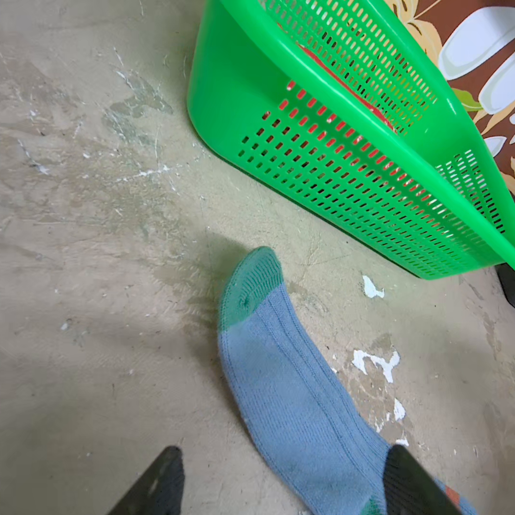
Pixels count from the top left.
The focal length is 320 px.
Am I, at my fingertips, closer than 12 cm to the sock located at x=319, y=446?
Yes
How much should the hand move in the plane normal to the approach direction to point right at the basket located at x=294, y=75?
0.2 cm to the right, then 10.1 cm up.
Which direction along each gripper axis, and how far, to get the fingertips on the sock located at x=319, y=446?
1.7 cm to the right, then 6.8 cm down, then 5.9 cm forward.
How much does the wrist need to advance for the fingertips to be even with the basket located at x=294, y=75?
About 10.9 cm.
